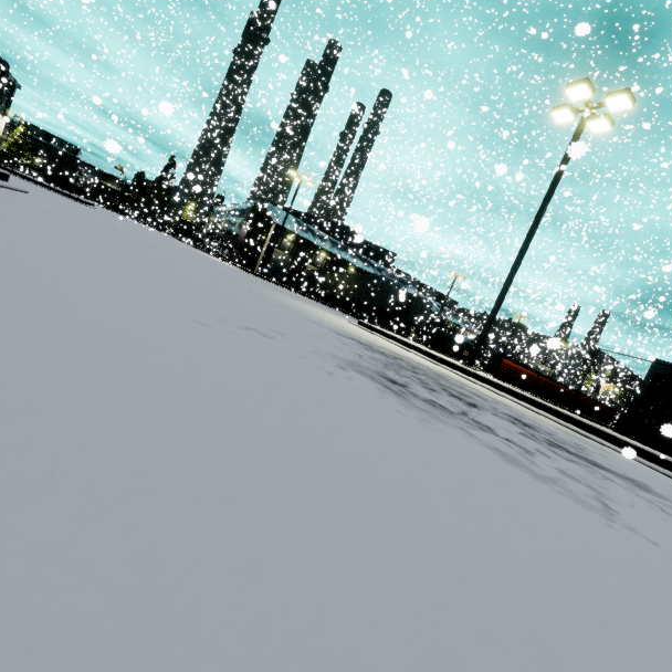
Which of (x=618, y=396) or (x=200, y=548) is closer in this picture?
(x=200, y=548)

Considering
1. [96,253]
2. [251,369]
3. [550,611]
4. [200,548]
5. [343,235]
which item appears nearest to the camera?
[200,548]

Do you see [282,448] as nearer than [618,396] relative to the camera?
Yes

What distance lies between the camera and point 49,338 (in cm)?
112

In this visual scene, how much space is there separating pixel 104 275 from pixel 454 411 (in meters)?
2.93

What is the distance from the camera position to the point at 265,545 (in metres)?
0.64

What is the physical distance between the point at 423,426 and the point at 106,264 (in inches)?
112

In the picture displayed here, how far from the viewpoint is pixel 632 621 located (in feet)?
3.04

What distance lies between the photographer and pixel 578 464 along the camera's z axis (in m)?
3.13

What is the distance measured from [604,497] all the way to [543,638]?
80.4 inches

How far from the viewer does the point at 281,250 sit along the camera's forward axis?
4325 cm

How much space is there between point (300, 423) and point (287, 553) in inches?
26.3

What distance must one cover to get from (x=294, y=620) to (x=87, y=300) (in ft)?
5.67

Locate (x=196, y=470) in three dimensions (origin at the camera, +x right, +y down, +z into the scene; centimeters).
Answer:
(-31, 30, 78)

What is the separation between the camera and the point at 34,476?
0.57m

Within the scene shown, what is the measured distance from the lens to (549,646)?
70 cm

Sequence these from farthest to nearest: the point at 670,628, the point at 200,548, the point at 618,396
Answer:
the point at 618,396
the point at 670,628
the point at 200,548

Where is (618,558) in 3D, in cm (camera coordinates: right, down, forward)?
(105, 83, 132)

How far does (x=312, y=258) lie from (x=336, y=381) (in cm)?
4451

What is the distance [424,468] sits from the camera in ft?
4.62

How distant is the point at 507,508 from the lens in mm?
1330

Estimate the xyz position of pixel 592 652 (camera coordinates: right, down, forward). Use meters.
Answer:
(0.53, 0.65, 0.73)
